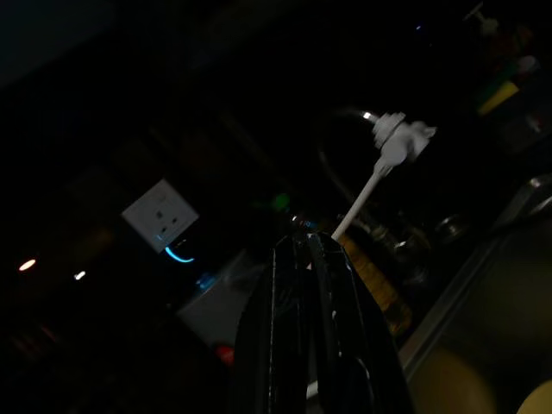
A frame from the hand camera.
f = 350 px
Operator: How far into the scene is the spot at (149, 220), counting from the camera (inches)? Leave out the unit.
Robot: 20.8
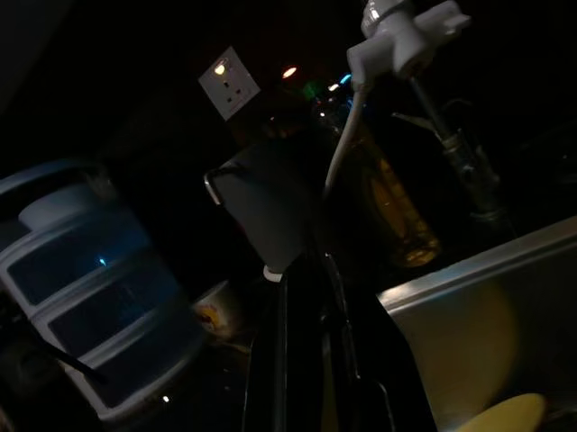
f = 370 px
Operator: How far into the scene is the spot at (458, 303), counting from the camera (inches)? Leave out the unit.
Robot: 15.7
